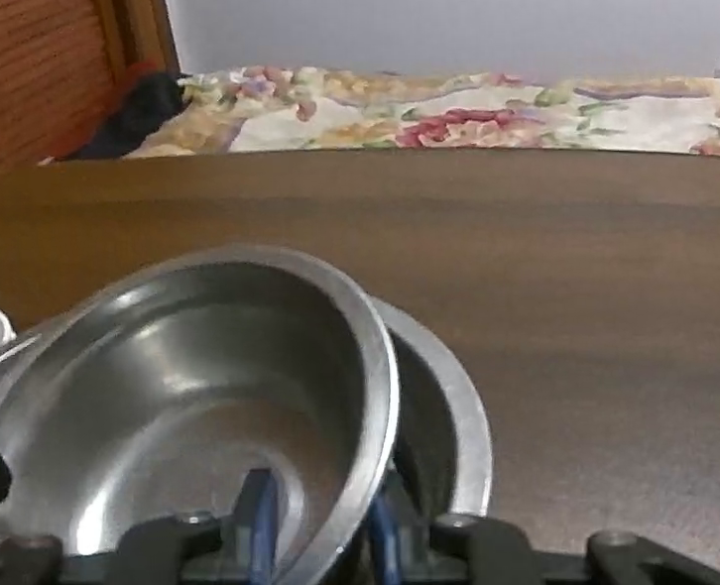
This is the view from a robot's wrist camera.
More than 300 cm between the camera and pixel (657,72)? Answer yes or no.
No
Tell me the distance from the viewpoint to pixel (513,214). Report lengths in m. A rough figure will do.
~0.37 m
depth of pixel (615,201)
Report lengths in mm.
~372 mm
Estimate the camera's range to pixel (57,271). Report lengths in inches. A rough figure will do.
~16 in
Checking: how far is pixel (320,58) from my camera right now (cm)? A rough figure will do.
~226 cm
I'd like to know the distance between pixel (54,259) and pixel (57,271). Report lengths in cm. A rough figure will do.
~2 cm
